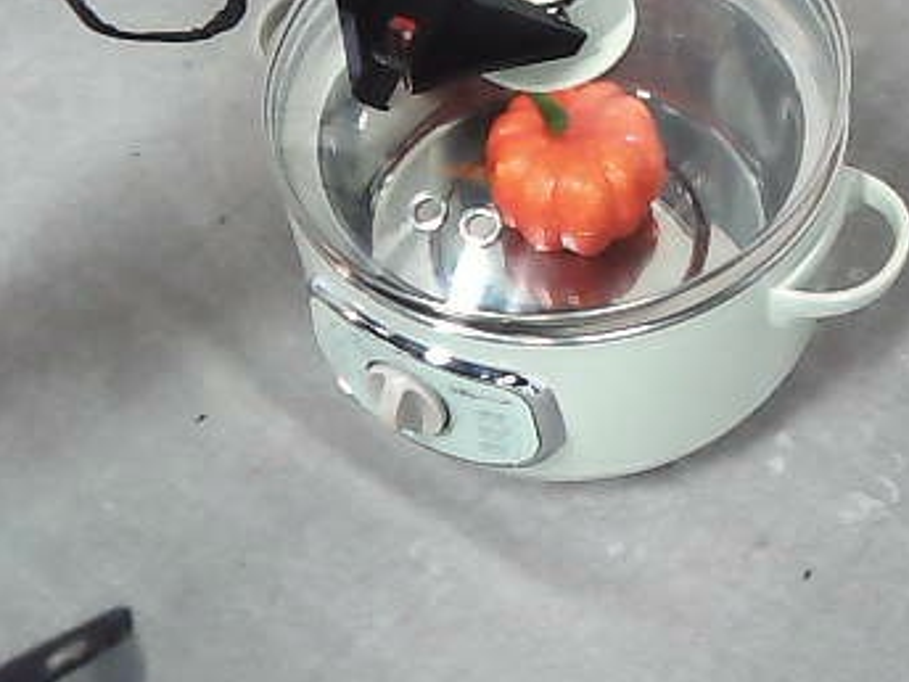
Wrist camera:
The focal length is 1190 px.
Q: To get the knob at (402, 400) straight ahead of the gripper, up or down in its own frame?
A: Down
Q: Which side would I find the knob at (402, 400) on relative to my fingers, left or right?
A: Left
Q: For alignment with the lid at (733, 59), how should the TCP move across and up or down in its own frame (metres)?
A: Right 0.077 m, up 0.026 m
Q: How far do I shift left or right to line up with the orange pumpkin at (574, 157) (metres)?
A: Right 0.006 m
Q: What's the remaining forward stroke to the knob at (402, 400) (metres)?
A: Approx. 0.327 m
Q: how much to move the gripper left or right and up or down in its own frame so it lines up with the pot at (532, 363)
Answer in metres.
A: Left 0.011 m, down 0.073 m
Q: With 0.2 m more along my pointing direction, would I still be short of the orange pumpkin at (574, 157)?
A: Yes
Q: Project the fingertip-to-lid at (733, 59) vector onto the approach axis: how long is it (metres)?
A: Approx. 0.435 m
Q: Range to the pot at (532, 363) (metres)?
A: Approx. 0.449 m
